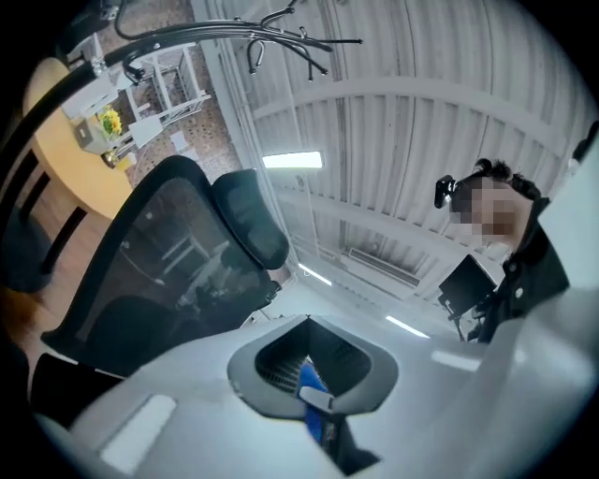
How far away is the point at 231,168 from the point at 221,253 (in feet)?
8.247

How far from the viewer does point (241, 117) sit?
176.7 cm

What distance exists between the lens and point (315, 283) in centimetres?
430.5

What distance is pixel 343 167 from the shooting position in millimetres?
1835

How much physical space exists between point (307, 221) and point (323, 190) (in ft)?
2.501

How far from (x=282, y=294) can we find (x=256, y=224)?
4024mm

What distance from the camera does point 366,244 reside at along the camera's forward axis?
8.264 ft

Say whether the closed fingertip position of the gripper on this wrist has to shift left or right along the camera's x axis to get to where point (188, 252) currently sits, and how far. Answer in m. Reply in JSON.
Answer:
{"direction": "left", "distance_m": 0.258}

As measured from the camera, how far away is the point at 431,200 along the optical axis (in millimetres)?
1299

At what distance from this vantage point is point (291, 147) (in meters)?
1.986

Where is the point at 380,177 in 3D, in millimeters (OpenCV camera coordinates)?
(996, -820, 1583)

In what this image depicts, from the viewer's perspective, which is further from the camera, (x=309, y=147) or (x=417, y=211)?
(x=309, y=147)

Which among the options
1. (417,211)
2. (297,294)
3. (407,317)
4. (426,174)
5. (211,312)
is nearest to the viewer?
(211,312)

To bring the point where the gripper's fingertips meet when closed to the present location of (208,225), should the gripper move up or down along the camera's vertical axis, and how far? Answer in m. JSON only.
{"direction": "up", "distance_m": 0.090}

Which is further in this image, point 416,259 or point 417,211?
point 416,259

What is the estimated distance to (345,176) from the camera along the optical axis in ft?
6.275

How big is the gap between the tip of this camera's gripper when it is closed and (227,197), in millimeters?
310

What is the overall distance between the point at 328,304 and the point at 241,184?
4.298 meters

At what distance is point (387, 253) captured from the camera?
2301 millimetres

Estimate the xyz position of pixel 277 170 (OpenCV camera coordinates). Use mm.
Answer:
(-483, -1376, 2560)

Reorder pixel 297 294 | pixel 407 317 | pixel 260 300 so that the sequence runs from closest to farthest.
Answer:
pixel 260 300, pixel 407 317, pixel 297 294

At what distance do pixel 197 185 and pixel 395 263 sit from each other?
9.392 feet

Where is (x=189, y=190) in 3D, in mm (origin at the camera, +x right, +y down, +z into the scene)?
(-230, -104, 235)

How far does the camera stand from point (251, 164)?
2387 mm

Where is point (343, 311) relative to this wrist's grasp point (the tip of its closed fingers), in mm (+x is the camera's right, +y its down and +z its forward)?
(1226, 2023, 3757)

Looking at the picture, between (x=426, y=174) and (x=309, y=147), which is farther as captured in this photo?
(x=309, y=147)

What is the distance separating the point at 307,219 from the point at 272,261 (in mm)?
2447
